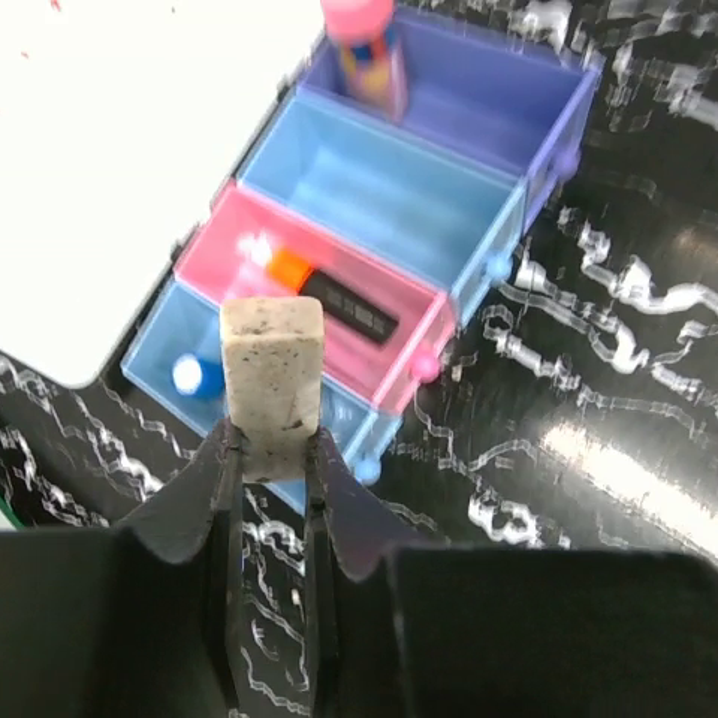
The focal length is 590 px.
**The purple bin seen at column 495, row 97 or the small grey-white block, which one's closer?
[a] the small grey-white block
[b] the purple bin**
a

**Set the gripper width for the small grey-white block: how wide is it?**
2 centimeters

**Work out how far the pink bin seen at column 216, row 268 is from the camera's viewpoint.
[a] 43 centimeters
[b] 21 centimeters**
a

